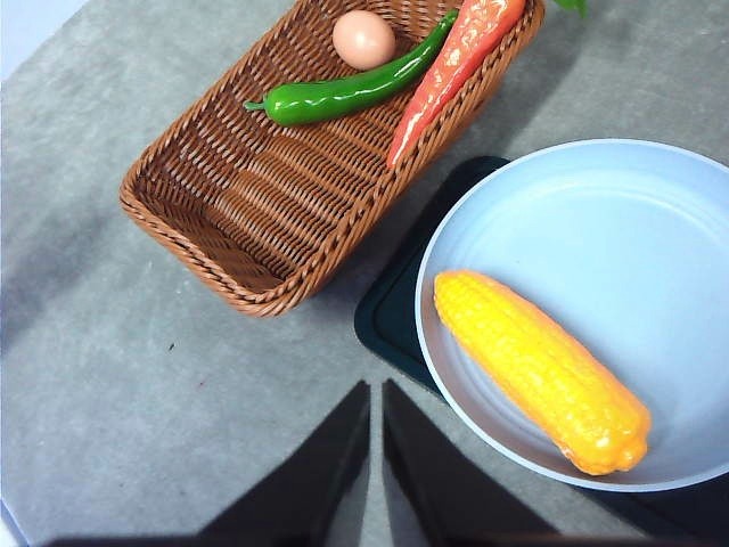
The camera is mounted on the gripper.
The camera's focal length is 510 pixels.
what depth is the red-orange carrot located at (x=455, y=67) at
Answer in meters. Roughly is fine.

I'd estimate 0.33 meters.

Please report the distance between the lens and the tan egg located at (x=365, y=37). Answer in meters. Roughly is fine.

0.40 meters or so.

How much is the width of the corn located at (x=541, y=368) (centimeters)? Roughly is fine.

5 centimeters, roughly.

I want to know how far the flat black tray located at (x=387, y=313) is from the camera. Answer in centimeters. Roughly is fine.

Somewhere near 33 centimeters.

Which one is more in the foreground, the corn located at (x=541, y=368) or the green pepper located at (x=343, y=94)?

It looks like the corn is nearer.

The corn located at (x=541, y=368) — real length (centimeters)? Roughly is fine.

Approximately 13 centimeters.

